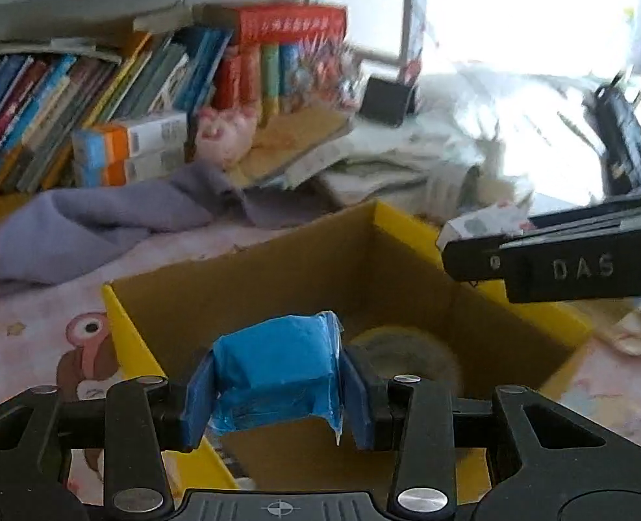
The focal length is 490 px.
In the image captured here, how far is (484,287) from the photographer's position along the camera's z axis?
0.344m

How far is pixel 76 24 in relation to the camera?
0.651 metres

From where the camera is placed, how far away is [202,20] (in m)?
0.704

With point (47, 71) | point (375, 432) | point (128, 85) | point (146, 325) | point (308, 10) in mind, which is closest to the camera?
point (375, 432)

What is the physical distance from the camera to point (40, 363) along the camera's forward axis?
0.373 meters

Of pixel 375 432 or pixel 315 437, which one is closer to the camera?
pixel 375 432

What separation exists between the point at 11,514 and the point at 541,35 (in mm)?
1917

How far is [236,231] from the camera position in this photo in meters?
0.594

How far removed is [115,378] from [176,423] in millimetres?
318

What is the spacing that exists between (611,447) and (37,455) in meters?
0.096

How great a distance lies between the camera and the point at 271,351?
0.137 metres

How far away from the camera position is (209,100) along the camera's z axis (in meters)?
0.676

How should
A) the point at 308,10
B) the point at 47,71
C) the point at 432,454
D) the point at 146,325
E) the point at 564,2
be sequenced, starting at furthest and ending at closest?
1. the point at 564,2
2. the point at 308,10
3. the point at 47,71
4. the point at 146,325
5. the point at 432,454

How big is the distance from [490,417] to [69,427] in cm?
8.5

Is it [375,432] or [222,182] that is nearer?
[375,432]

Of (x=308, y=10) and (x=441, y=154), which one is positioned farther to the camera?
(x=308, y=10)

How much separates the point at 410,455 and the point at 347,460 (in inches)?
10.91

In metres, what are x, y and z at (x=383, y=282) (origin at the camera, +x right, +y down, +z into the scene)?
(0.057, 0.020, 0.434)

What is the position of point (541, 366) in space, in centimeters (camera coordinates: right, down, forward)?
(15.8, 7.6, 31.6)

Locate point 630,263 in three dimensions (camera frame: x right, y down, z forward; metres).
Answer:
(0.093, 0.002, 0.124)

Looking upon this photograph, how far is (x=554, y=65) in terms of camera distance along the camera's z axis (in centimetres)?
164.9

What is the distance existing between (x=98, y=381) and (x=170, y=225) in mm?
254

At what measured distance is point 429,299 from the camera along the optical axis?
0.394 meters
